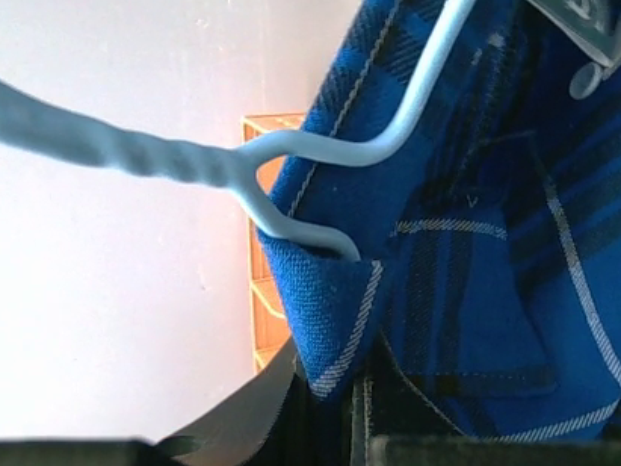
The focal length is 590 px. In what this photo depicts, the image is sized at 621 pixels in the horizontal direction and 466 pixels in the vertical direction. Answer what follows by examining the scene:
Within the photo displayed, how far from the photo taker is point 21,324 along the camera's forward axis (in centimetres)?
57.8

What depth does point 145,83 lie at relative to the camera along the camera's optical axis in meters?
0.561

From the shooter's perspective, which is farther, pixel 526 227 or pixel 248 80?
pixel 248 80

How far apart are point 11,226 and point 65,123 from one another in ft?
1.672

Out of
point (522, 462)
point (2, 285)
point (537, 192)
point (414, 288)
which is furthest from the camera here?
point (2, 285)

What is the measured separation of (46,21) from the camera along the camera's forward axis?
52.1 cm

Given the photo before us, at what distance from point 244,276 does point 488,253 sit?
49.7 centimetres

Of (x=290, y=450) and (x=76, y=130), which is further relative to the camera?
(x=76, y=130)

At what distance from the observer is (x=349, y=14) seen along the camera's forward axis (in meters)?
0.607

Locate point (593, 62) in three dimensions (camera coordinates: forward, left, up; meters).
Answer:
(0.165, -0.081, 0.049)

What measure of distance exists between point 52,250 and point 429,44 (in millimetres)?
525

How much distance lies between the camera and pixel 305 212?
115 millimetres

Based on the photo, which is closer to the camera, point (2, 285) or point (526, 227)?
point (526, 227)

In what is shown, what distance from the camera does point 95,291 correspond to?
1.954 ft

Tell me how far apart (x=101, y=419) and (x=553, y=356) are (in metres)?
0.577

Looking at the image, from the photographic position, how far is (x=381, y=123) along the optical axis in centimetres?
12.0

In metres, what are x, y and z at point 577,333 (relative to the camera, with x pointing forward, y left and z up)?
(0.160, -0.076, -0.028)

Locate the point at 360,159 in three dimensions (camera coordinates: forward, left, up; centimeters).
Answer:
(11.6, -1.0, 1.4)

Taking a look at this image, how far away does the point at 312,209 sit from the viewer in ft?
0.380

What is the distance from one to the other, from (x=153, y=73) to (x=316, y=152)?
489 mm

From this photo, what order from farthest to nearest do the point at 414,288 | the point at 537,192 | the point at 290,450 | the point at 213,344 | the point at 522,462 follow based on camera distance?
the point at 213,344, the point at 537,192, the point at 414,288, the point at 290,450, the point at 522,462

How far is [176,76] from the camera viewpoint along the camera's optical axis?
568 mm

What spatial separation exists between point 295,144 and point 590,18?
0.097 m
